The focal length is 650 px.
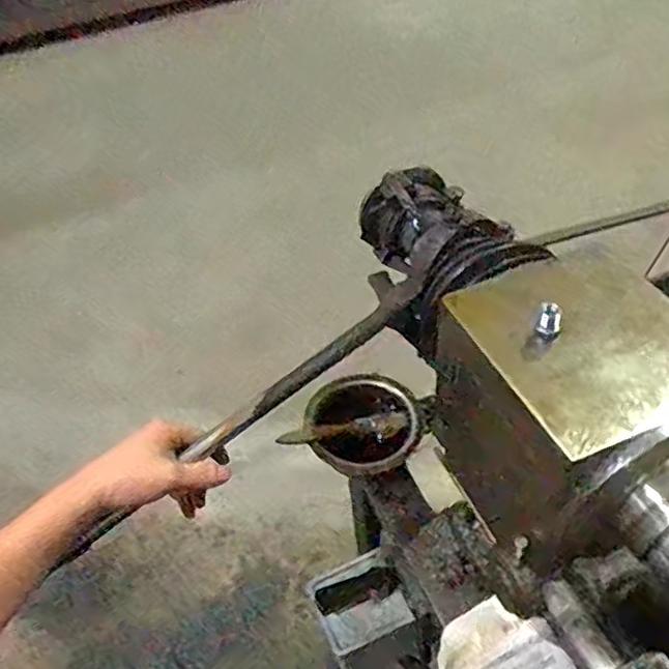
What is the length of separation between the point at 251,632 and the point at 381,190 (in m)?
1.031

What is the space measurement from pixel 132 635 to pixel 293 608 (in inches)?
13.14

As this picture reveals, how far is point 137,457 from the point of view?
0.505m

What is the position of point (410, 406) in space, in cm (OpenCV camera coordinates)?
(8.8, 8.3, 75.3)

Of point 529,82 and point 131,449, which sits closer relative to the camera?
point 131,449

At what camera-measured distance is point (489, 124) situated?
1.047 m

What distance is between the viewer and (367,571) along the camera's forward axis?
728 millimetres

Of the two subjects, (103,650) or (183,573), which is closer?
(103,650)

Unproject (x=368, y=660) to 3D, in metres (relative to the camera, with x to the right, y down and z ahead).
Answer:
(0.064, 0.615, 1.231)

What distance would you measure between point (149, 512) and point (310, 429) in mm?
933

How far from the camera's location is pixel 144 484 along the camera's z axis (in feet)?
1.637

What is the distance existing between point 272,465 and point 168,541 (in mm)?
295

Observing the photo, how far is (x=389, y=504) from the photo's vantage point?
74.1cm

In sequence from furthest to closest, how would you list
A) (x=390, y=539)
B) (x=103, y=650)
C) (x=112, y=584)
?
(x=112, y=584) > (x=103, y=650) > (x=390, y=539)

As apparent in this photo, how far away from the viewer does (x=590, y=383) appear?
45.3cm

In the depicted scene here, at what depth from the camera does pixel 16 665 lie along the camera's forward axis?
1.268 m

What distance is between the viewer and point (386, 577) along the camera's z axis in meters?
0.717

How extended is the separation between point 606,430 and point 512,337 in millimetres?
94

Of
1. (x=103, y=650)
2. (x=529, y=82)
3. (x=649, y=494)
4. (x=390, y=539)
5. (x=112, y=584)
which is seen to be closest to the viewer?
(x=649, y=494)

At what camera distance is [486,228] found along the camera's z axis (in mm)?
663

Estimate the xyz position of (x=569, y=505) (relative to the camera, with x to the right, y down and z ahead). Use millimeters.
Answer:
(159, 116, 442)

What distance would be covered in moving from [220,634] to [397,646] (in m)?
0.382
